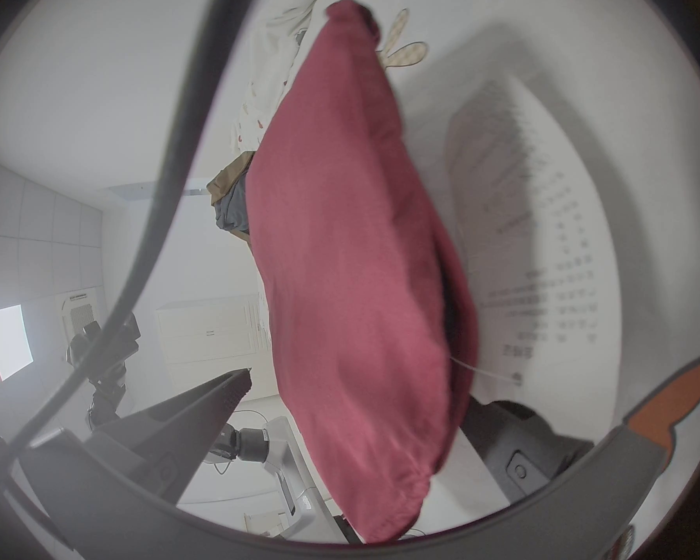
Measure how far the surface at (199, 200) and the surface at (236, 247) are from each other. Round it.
4 ft
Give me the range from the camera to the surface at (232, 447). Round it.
1 ft
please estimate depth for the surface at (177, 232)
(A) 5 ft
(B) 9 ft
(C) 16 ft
B
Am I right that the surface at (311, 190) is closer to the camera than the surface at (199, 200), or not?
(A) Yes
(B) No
A
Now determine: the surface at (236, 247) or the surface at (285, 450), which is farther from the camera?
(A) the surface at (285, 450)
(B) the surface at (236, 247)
B
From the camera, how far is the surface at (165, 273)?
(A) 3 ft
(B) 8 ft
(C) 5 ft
B
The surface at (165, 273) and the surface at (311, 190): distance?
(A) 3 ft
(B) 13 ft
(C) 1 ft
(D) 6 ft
B
